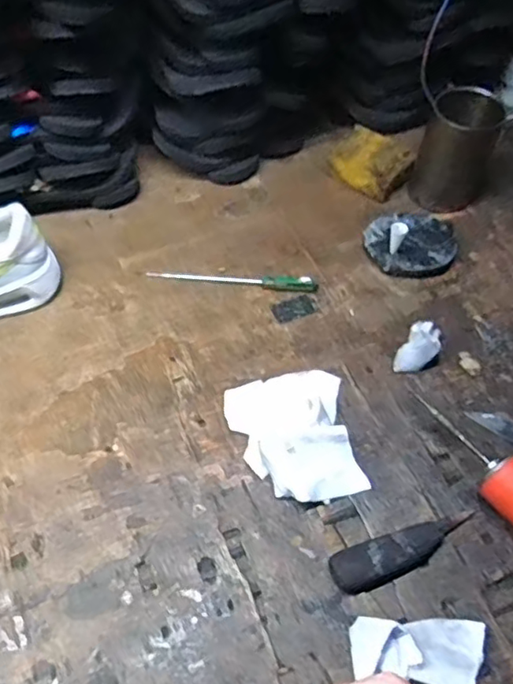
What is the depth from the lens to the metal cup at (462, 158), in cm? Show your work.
Edge pixels: (477, 88), (438, 213)
Real span across the line of sight ≈ 14.7 cm
Span in the image = √((477 − 438)² + (213 − 88)²) = 131 px
Focal length ≈ 600 px
Distance = focal length × real span ÷ span in the image = 600 × 14.7 ÷ 131 = 67.3 cm
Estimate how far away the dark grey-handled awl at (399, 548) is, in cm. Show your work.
Edge pixels: (327, 566), (471, 516)
Real span across the line of sight ≈ 12.3 cm
Span in the image = √((471 − 327)² + (566 − 516)²) = 152 px
Distance = focal length × real span ÷ span in the image = 600 × 12.3 ÷ 152 = 48.6 cm
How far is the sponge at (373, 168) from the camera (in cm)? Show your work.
Edge pixels: (335, 144), (406, 180)
Real span across the line of sight ≈ 9.5 cm
Span in the image = √((406 − 335)² + (180 − 144)²) = 80 px
Distance = focal length × real span ÷ span in the image = 600 × 9.5 ÷ 80 = 71.2 cm
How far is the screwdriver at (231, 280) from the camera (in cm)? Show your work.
Edge pixels: (146, 276), (315, 281)
Real span across the line of sight ≈ 18.3 cm
Span in the image = √((315 − 146)² + (281 − 276)²) = 169 px
Distance = focal length × real span ÷ span in the image = 600 × 18.3 ÷ 169 = 65.0 cm
